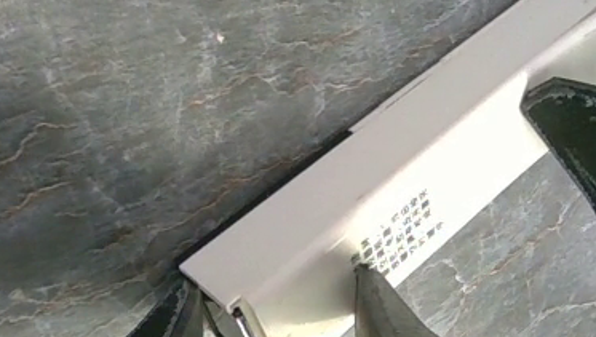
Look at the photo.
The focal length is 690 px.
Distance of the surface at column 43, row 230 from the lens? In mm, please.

124 millimeters

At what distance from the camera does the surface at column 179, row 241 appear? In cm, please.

14.5 centimeters

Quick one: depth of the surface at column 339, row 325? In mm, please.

149 millimeters

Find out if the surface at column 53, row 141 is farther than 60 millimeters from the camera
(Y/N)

Y

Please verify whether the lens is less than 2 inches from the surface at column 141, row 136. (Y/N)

N

